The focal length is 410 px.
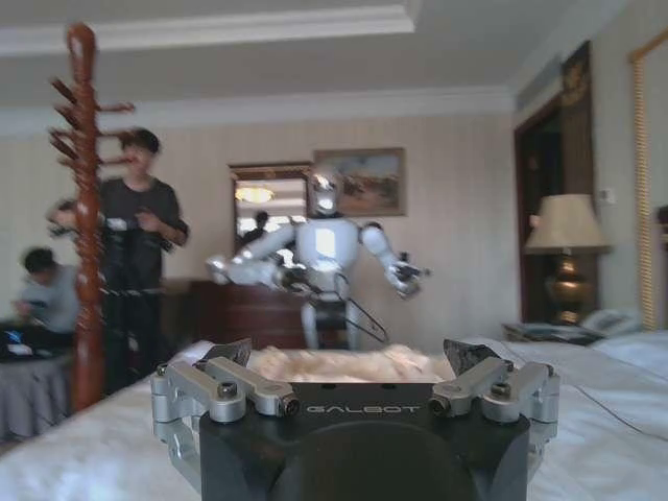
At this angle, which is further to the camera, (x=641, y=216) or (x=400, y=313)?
(x=400, y=313)

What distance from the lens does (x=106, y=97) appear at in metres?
3.638

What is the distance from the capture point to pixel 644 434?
69.0 cm

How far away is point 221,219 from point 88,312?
248.5cm

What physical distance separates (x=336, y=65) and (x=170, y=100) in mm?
1632

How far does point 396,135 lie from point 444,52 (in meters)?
0.824

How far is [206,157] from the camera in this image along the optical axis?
375.6cm

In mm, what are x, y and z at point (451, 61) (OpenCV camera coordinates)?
(939, -1481, 3122)

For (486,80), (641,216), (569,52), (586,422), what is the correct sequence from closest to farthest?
(586,422), (641,216), (569,52), (486,80)

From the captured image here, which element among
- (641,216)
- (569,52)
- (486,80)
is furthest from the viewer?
(486,80)

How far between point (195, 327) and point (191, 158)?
5.136 ft

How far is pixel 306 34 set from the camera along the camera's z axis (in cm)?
270.9

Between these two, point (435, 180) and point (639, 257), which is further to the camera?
point (435, 180)

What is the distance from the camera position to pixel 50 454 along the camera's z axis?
77.3cm

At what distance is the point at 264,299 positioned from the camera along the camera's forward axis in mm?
3216

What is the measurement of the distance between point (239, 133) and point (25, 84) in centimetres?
172.7

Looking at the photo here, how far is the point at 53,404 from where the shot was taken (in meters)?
2.456

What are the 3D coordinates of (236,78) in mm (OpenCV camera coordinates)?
(-755, -1426, 3317)

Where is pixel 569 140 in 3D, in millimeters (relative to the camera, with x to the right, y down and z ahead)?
(1547, -731, 2613)

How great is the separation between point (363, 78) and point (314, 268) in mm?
2178

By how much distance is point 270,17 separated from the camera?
2.687 metres

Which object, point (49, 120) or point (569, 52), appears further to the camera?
point (49, 120)

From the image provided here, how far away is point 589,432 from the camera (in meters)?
0.731
